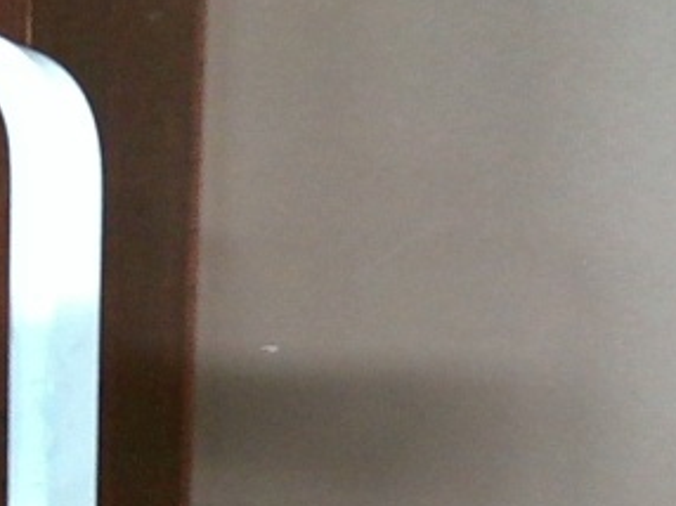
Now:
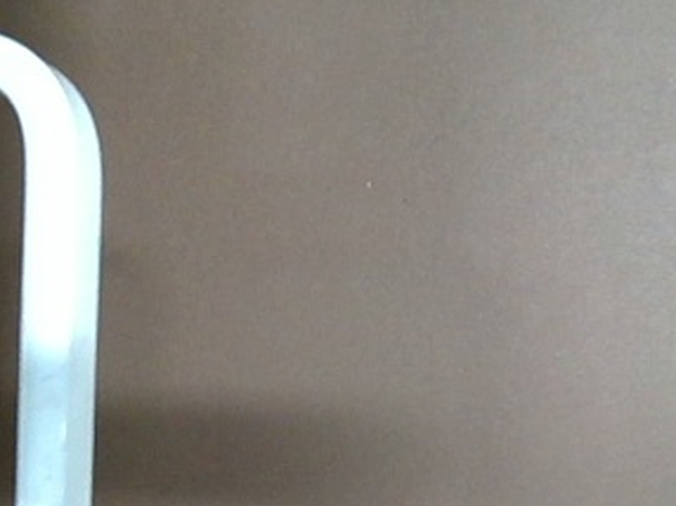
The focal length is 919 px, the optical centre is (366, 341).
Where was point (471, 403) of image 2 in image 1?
out of view
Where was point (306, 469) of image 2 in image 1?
[633, 478]
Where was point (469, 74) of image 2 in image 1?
out of view
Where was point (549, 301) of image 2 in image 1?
out of view
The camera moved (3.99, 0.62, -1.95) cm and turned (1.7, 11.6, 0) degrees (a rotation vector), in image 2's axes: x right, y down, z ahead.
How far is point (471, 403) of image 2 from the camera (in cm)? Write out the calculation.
In image 1: out of view, so can't triangulate
Depth by eye: about 27.4 cm
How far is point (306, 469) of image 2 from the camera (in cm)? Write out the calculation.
In image 1: (633, 478)
Lens distortion: small
With the camera's turn undone = (633, 478) rotated by (-1.7, -11.6, 0) degrees = (441, 501)
Shift in x = 441 - 306 = 135 px
Pixels from centre = 441 - 366 = 75 px
Depth = (focal length * move right - pixels from centre * move ahead) / shift = (919 * 3.99 - 75 * (-1.95)) / 135 = (3666.81 - (-146.25)) / 135 = 3813.06 / 135 = 28.2 cm
